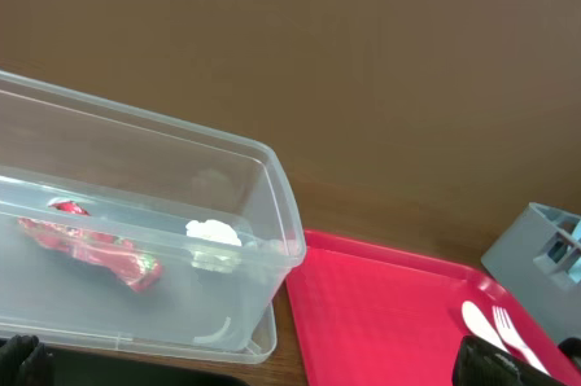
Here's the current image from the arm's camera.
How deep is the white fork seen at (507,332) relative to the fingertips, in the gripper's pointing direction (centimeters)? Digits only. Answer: 26.8
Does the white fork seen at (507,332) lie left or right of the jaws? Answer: right
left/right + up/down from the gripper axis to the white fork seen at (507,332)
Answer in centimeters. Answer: right 26.8, down 23.8
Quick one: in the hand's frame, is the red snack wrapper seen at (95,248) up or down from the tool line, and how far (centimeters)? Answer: down 5.0
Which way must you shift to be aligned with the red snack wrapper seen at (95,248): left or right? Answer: left
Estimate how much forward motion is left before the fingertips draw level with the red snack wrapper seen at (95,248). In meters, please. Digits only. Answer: 0.130
